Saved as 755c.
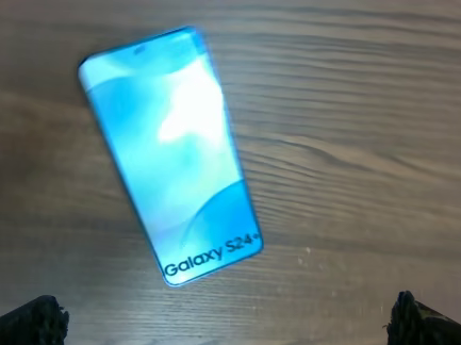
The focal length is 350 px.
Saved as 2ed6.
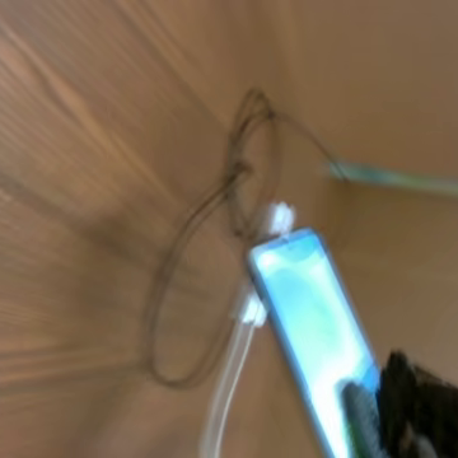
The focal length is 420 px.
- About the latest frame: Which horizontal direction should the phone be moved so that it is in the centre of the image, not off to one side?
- Left.
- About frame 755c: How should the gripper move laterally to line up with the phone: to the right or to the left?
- Left.
